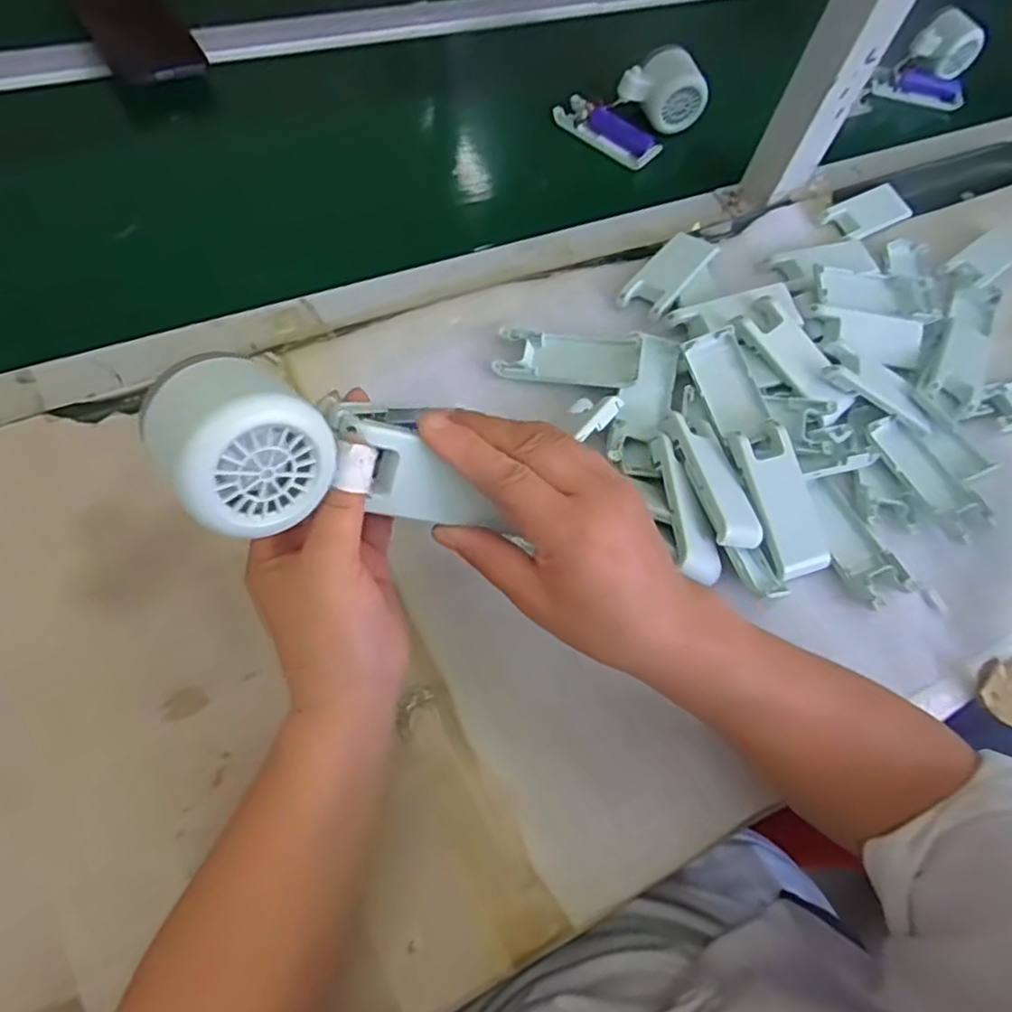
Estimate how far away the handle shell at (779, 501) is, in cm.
43.2
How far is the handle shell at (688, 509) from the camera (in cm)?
42.3
